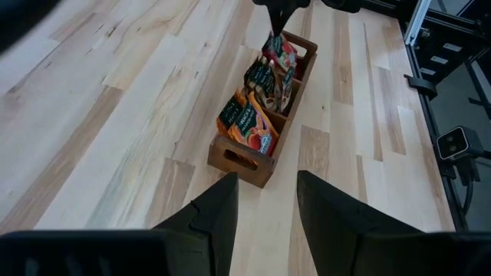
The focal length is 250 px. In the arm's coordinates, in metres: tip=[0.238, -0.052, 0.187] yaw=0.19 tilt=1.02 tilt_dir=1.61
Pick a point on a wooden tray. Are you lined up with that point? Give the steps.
Wooden tray: pixel (225, 149)
Where the gripper would land if lowered vertically: (212, 266)
Gap right in the picture ≈ -0.002 m
Gap up in the picture ≈ 0.111 m
Picture right, in the arm's axes = (cos(yaw), sin(yaw)) = (cos(0.19), sin(0.19)) = (0.982, 0.189)
Picture up, in the arm's axes = (-sin(yaw), cos(yaw)) = (-0.189, 0.982)
Move = gap right * picture right + gap up * picture up = -0.002 * (0.982, 0.189) + 0.111 * (-0.189, 0.982) = (-0.023, 0.109) m
Target = tip + move = (0.238, -0.052) + (-0.023, 0.109) = (0.215, 0.057) m
Length of the move = sqrt((-0.023)^2 + 0.109^2) = 0.111 m
Lined up (within 0.02 m)? 0.111 >= 0.02, so no
